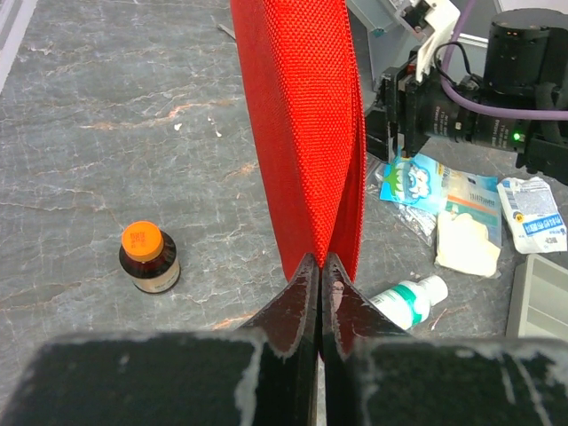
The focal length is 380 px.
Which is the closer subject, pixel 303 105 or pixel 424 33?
pixel 303 105

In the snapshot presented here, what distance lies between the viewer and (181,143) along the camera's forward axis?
46.1cm

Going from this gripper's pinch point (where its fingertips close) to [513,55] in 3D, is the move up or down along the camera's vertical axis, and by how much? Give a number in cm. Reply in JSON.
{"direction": "up", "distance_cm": 14.4}

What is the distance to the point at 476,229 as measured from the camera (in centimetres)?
46.3

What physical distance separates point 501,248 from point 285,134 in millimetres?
449

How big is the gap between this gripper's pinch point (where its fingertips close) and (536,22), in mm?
273

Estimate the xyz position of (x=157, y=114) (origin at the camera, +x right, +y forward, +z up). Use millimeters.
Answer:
(-148, 473, 117)

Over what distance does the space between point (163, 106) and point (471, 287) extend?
0.43 meters

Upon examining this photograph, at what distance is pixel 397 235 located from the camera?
17.97 inches

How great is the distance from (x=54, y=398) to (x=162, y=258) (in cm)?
30.5

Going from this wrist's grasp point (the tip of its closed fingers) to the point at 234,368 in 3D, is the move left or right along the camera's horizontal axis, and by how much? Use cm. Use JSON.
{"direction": "left", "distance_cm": 1.9}

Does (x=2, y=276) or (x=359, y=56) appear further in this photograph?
(x=359, y=56)

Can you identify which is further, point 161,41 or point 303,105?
point 161,41

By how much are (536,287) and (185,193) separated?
1.458 feet

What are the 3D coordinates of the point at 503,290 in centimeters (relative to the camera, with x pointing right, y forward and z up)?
(27.4, 44.9, -9.7)

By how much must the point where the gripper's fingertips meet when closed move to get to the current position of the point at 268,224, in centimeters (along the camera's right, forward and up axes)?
(-3.1, 28.7, 0.6)

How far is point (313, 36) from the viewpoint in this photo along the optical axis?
12.6 cm

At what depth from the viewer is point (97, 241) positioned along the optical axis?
15.70 inches

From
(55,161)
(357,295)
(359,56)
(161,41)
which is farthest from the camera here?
(359,56)

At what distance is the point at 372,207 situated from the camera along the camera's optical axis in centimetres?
46.8

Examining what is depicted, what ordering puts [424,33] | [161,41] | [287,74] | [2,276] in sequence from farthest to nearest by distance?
[161,41]
[2,276]
[424,33]
[287,74]

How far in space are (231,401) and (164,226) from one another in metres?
0.40

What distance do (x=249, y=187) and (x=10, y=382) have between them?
275mm

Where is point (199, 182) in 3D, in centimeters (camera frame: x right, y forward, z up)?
(-9.4, 44.4, 3.5)

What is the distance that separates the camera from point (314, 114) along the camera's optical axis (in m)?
0.13

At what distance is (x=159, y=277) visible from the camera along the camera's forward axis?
0.34m

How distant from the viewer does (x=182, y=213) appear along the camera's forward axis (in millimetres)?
425
